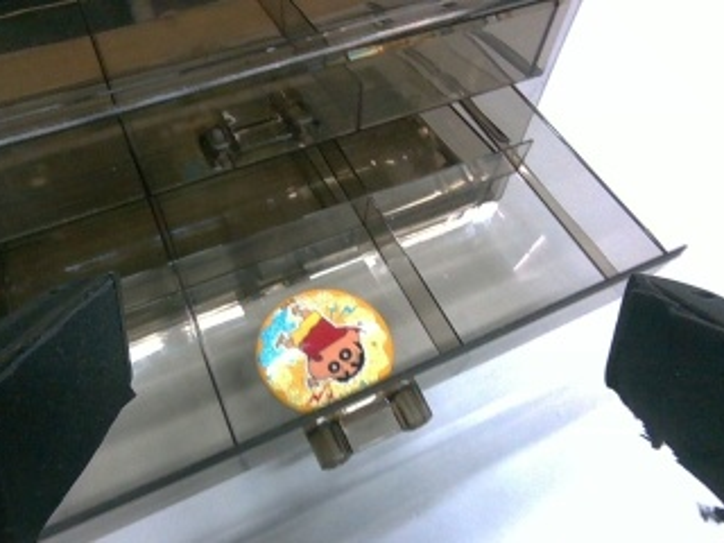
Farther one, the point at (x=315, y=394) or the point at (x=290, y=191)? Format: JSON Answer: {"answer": "point at (x=290, y=191)"}
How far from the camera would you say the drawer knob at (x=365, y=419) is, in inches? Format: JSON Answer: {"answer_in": 5.4}
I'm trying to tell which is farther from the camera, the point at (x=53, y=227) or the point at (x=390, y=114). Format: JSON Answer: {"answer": "point at (x=390, y=114)"}
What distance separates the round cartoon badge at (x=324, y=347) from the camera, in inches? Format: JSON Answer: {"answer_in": 6.1}
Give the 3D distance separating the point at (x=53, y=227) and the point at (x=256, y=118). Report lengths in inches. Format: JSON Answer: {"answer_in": 2.7}
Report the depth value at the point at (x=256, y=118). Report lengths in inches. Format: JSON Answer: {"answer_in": 5.6}
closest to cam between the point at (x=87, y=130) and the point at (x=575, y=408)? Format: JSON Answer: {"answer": "point at (x=87, y=130)"}
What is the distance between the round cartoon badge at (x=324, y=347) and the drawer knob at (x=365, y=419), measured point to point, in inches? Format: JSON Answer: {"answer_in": 1.1}
